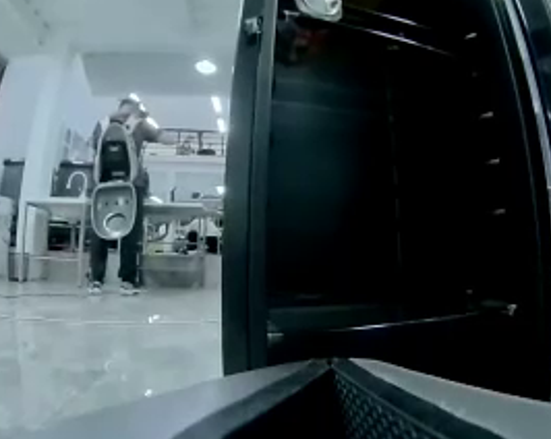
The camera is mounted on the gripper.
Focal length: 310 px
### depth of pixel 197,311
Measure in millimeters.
Roughly 1732 millimeters.

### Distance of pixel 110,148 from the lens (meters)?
Roughly 2.120 meters.

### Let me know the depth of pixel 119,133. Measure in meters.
Roughly 2.124 meters.

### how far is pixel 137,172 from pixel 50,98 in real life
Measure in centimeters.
Roughly 170.2 centimeters.

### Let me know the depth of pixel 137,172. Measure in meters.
Roughly 2.241 meters.

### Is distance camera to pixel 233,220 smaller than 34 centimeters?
Yes.

